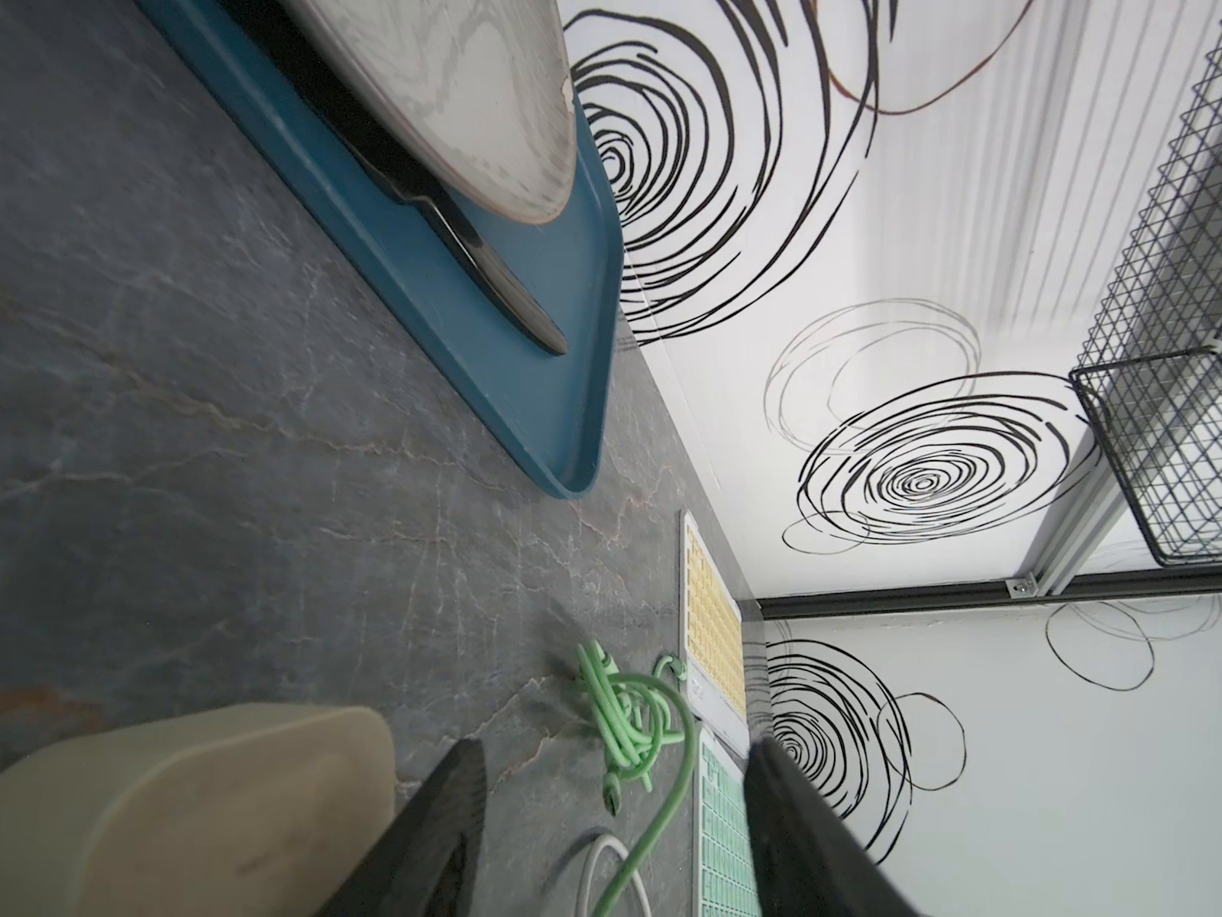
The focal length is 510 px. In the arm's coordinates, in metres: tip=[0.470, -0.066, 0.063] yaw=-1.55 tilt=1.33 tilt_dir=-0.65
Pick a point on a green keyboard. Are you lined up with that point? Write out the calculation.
Green keyboard: at (722, 838)
Going straight down, the gripper lands at: (354, 742)
Gap right in the image ≈ 0.361 m
Gap up in the image ≈ -0.090 m
Image right, in the arm's axes = (cos(yaw), sin(yaw)) = (cos(-1.55), sin(-1.55)) = (0.021, -1.000)
Image up, in the arm's axes = (-sin(yaw), cos(yaw)) = (1.000, 0.021)
Move = gap right × image right + gap up × image up = 0.361 × (0.021, -1.000) + (-0.090) × (1.000, 0.021) = (-0.082, -0.363) m
New position = tip + move = (0.470, -0.066) + (-0.082, -0.363) = (0.388, -0.429) m
Distance to move = √((-0.082)² + (-0.363)²) = 0.372 m
Lined up (within 0.02 m)? 0.372 ≥ 0.02, so no
